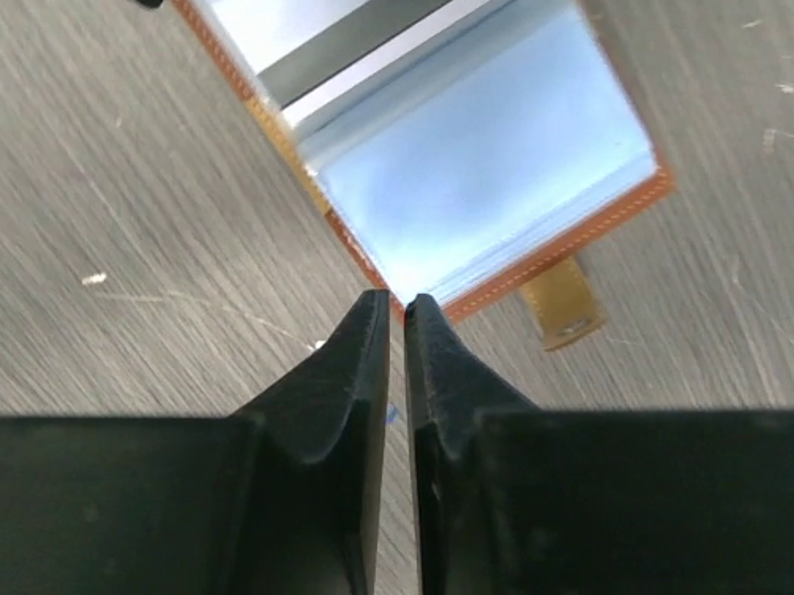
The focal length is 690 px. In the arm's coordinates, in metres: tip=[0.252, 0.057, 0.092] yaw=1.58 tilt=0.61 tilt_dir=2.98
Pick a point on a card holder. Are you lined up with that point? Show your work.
Card holder: pixel (374, 2)
Spot straight below the gripper: (370, 224)
Gap right in the image ~ 0.002 m
Gap up in the image ~ 0.066 m
Image right, in the arm's axes = (cos(yaw), sin(yaw)) = (cos(1.58), sin(1.58)) = (-0.009, 1.000)
Image up, in the arm's axes = (-sin(yaw), cos(yaw)) = (-1.000, -0.009)
Move = gap right * image right + gap up * image up = 0.002 * (-0.009, 1.000) + 0.066 * (-1.000, -0.009) = (-0.066, 0.001) m
Target = tip + move = (0.252, 0.057) + (-0.066, 0.001) = (0.186, 0.058) m
Distance to move = sqrt((-0.066)**2 + 0.001**2) = 0.066 m
Lined up (within 0.02 m)? 0.066 >= 0.02, so no
